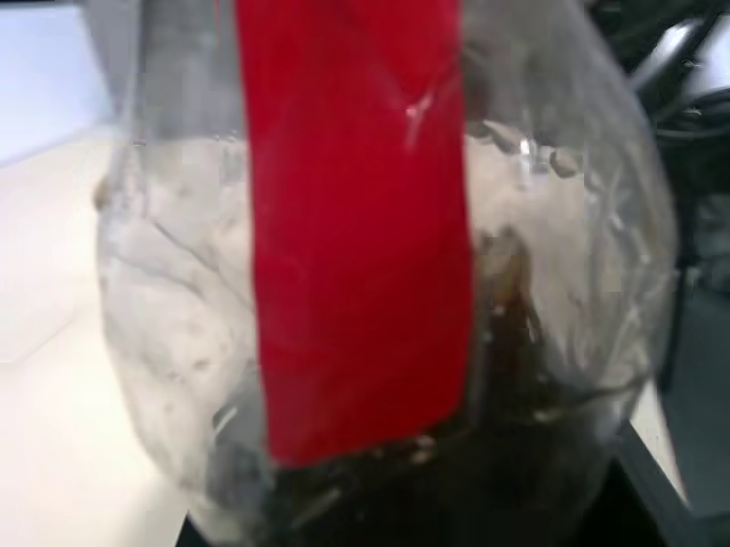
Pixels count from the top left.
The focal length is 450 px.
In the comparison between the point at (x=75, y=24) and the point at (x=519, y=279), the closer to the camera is the point at (x=519, y=279).
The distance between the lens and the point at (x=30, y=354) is 312 mm.
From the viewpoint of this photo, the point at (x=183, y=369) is 163 mm away.
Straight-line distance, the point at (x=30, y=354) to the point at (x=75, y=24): 754 mm.
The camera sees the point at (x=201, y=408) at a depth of 137 mm.
